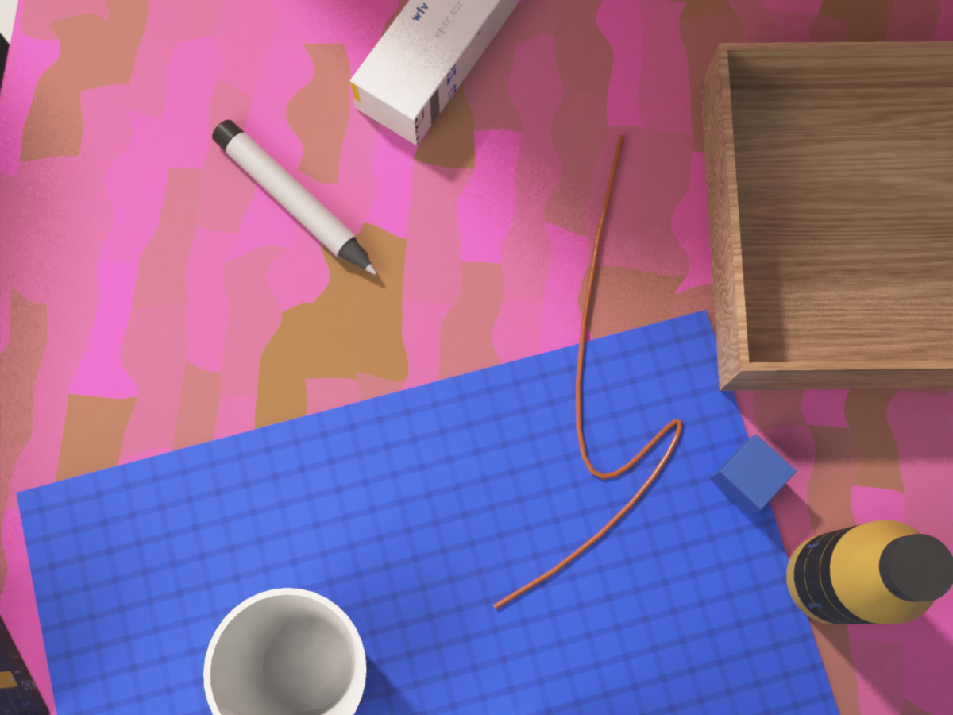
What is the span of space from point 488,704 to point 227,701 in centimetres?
14.6

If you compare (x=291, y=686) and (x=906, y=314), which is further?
(x=906, y=314)

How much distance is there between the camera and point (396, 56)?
67.7cm

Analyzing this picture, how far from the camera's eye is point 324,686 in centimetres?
62.6

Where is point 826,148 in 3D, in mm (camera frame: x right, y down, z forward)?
(214, -128, 702)

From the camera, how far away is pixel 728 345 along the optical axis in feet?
2.118

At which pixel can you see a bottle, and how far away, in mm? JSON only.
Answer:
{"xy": [869, 574], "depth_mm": 537}

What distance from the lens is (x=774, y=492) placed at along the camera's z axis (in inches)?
24.68

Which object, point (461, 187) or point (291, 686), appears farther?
point (461, 187)

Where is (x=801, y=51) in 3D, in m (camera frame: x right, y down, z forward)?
(0.187, -0.176, 0.662)

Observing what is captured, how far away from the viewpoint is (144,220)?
69.2cm

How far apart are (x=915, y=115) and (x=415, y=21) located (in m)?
0.311

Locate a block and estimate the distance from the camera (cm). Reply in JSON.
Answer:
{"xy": [753, 474], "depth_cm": 62.9}

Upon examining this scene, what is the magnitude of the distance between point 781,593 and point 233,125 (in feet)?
1.378

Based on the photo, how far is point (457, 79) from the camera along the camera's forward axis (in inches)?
27.58

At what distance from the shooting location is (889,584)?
0.521 metres

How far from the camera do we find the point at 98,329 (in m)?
0.676

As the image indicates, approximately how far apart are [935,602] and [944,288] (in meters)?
0.183
